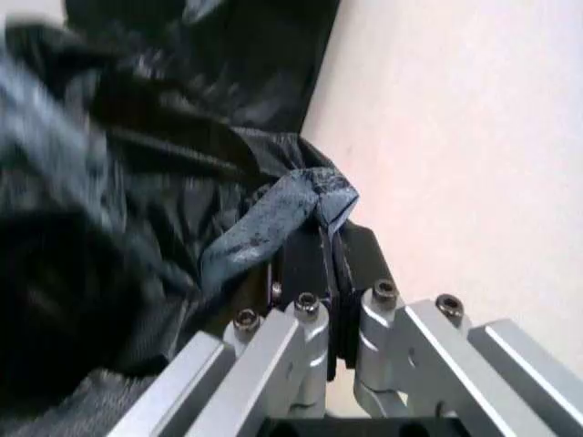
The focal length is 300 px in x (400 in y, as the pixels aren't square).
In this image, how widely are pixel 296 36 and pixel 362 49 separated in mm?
78

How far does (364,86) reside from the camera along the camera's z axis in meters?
0.332

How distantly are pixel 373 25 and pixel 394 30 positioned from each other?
0.076 feet

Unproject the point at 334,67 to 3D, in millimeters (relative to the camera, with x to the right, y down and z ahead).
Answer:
(55, -131, 337)

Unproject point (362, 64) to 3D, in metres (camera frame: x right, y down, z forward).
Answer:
(0.082, -0.129, 0.324)

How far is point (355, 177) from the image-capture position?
1.243 feet

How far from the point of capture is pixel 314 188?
0.402 feet

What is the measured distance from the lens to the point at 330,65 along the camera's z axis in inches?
13.33

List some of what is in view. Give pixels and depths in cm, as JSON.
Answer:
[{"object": "bag", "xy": [264, 223], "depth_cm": 12.8}]

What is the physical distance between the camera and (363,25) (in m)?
0.310

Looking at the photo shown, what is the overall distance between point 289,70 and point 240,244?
0.213 m

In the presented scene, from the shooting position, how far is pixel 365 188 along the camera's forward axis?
383 millimetres

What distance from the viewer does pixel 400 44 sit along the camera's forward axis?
305mm

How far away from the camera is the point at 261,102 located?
12.34 inches

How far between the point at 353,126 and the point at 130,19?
275 millimetres
